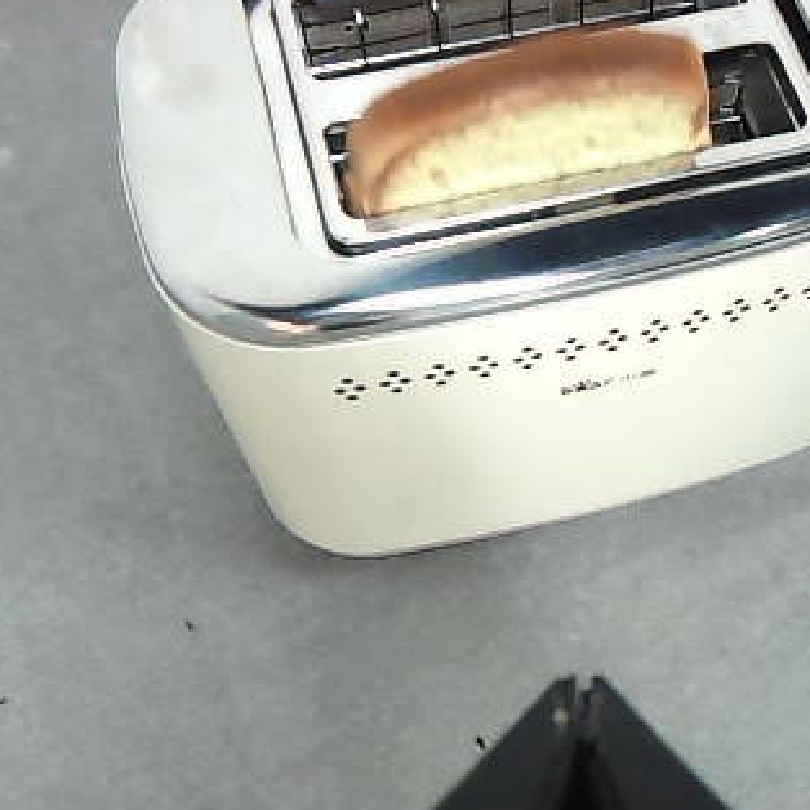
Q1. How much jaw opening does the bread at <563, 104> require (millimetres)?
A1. It measures about 35 millimetres.

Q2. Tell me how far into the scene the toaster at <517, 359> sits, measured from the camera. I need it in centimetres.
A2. Estimated at 34.0 centimetres.

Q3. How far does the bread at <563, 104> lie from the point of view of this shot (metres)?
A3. Roughly 0.317 metres.

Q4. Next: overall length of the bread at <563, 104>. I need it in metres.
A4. Around 0.101 metres long.

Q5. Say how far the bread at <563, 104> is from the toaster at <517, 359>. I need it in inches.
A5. 2.8 inches or so.

